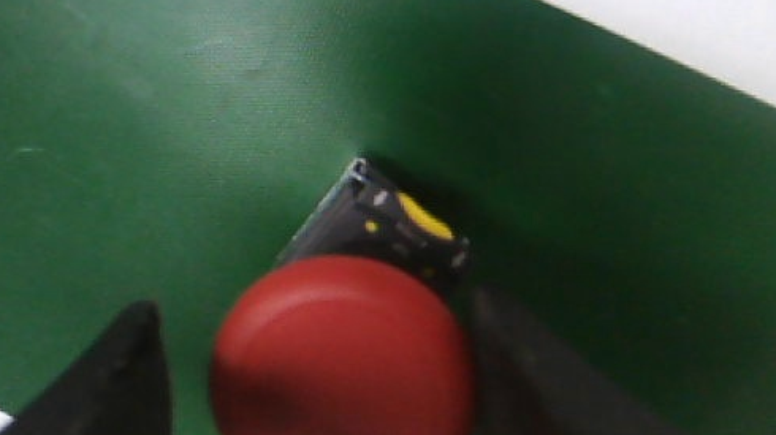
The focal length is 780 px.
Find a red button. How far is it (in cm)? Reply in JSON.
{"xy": [344, 391], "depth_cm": 10.9}
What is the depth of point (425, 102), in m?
0.174
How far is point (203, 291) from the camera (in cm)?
18.8
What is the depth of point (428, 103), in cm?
17.4
